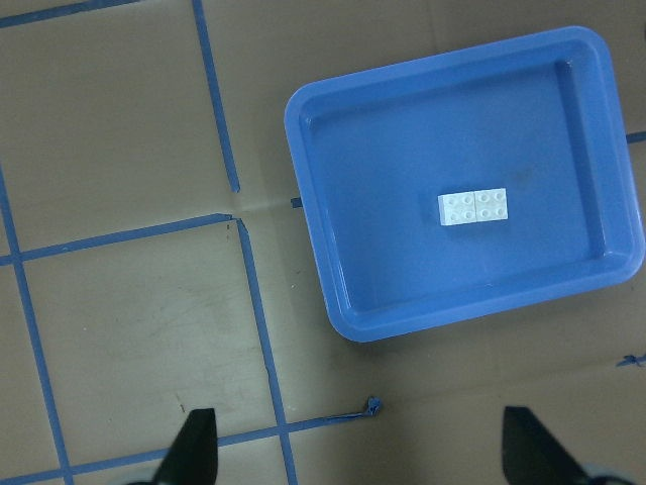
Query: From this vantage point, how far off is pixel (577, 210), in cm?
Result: 50 cm.
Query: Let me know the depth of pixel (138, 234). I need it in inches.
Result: 20 in.
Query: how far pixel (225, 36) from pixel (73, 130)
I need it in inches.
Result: 7 in.
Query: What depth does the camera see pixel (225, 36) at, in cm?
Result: 49 cm.
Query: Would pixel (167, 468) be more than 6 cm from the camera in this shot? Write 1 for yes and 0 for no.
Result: 1
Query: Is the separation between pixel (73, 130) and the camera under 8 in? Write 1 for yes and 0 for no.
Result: 0
